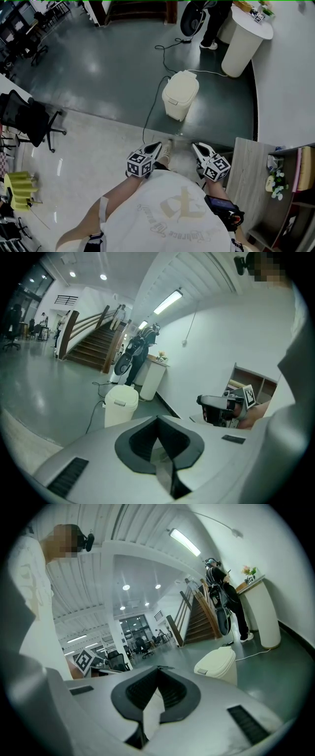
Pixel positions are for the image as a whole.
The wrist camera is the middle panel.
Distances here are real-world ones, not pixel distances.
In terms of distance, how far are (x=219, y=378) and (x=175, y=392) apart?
2.572 feet

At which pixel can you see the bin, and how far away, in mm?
(122, 405), 408 mm

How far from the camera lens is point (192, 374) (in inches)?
44.72

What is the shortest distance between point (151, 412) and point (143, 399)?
1.134 ft

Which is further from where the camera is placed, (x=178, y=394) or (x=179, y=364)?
(x=179, y=364)

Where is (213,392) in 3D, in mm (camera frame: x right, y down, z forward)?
(694, 184, 810)

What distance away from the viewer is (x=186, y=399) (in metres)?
1.112

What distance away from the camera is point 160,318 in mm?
2737

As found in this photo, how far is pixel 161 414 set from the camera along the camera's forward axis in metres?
1.179

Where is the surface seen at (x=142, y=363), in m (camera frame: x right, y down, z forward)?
(-0.343, -0.297, 1.577)

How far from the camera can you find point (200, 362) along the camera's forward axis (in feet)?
3.500

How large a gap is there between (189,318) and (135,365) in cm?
172.4

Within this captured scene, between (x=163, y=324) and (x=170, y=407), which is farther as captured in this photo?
(x=163, y=324)

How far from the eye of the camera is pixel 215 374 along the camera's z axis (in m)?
0.838

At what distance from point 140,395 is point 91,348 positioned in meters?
2.375

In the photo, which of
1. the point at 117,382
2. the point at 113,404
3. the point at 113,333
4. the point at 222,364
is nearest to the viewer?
the point at 113,404

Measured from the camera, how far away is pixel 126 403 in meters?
0.434

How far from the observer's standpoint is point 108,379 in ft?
5.039
